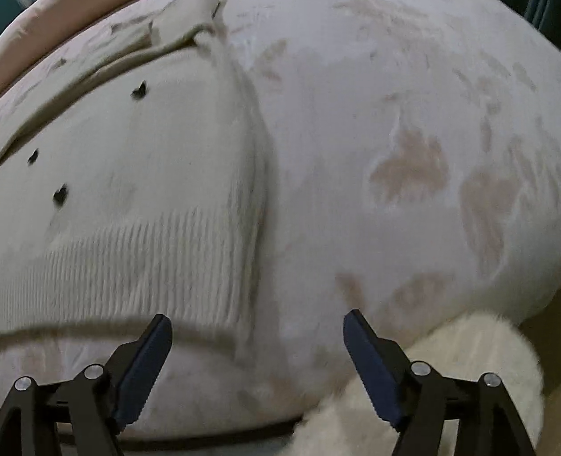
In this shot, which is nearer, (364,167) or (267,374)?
(267,374)

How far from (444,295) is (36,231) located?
1.154 feet

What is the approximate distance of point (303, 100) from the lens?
0.215 metres

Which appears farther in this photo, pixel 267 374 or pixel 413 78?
pixel 413 78

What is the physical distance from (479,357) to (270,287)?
0.130m

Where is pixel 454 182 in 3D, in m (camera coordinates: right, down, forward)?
(0.130, -0.035, 0.171)

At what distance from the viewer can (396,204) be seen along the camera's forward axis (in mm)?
169

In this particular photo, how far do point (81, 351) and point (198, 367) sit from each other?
10.1 cm

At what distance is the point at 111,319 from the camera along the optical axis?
0.498 feet

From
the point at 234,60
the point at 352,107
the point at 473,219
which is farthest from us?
the point at 234,60

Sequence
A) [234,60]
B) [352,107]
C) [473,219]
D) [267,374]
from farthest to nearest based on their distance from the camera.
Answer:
[234,60]
[352,107]
[473,219]
[267,374]

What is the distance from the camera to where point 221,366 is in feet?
0.456

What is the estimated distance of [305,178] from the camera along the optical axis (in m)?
0.183

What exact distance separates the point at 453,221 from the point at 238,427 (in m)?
0.190

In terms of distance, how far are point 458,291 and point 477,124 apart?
0.160 metres

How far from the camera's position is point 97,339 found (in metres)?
0.152

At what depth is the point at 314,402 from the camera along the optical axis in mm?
128

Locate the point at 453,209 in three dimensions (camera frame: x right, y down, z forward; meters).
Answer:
(0.122, -0.015, 0.164)

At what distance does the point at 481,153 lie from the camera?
179 mm

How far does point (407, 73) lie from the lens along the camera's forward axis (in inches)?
8.80

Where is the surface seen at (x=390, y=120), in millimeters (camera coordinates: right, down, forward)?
(91, -88, 198)

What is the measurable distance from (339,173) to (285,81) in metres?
0.114

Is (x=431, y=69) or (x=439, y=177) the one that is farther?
(x=431, y=69)
